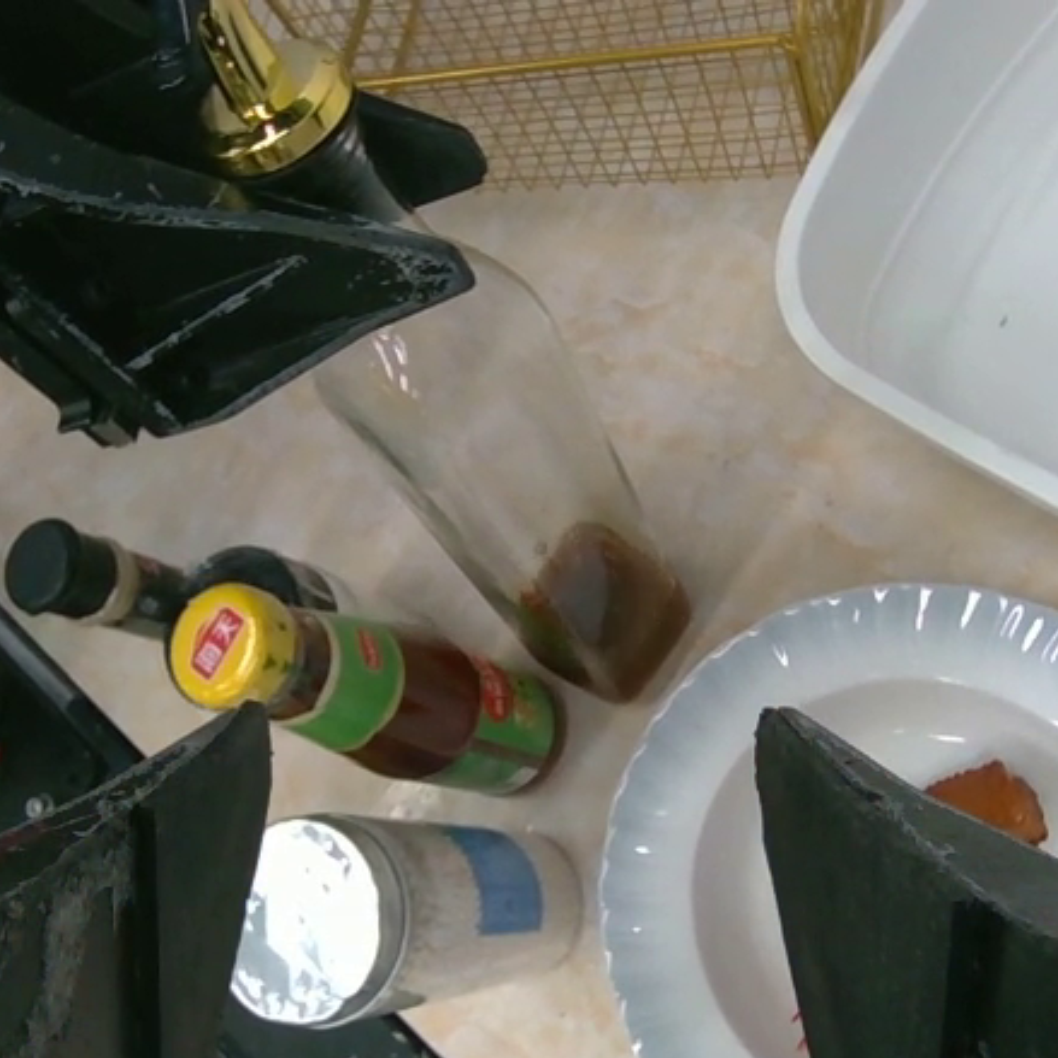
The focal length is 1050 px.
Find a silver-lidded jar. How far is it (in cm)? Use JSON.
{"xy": [406, 914], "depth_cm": 28.9}
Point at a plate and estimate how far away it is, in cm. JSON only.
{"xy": [953, 676], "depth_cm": 34.8}
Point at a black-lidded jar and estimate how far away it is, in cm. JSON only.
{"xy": [87, 579], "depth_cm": 42.8}
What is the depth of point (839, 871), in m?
0.111
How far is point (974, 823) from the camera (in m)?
0.102
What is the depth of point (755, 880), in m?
0.375
